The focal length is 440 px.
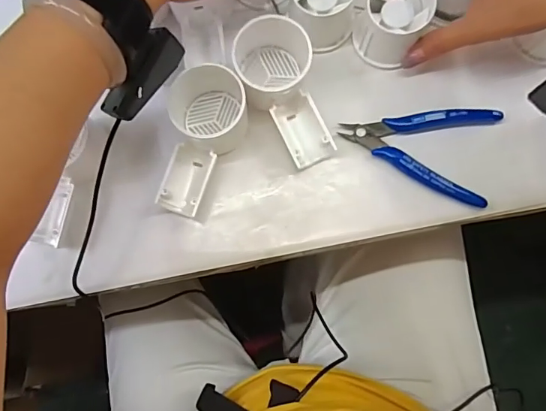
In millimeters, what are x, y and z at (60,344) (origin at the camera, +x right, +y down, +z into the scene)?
(-402, 261, 811)

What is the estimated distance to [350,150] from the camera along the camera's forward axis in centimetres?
37.3

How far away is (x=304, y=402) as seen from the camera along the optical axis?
1.213 ft

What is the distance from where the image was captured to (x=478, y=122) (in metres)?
0.371

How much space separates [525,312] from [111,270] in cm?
100.7

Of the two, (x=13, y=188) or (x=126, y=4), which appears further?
(x=126, y=4)

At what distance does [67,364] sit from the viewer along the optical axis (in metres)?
0.828

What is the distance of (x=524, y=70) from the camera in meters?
0.383

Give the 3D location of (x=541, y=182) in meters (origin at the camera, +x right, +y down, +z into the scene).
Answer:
(0.211, -0.018, 0.371)

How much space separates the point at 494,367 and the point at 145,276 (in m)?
0.958

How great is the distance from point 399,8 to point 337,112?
0.091 metres

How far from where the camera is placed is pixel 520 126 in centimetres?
37.5

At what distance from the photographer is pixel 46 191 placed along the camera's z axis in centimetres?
23.9

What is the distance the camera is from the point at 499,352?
1057 millimetres

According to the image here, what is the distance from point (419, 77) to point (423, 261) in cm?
20.7

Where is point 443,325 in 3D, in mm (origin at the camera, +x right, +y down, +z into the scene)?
(175, 124, 479)

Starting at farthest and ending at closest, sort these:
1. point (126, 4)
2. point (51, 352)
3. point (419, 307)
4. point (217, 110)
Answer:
point (51, 352)
point (419, 307)
point (217, 110)
point (126, 4)

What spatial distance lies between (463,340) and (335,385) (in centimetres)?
17.0

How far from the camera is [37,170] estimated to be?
0.228 meters

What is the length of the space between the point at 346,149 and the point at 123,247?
204mm

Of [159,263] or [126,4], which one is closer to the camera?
[126,4]

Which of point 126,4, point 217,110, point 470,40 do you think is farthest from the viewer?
point 217,110

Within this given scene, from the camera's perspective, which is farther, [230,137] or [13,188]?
[230,137]
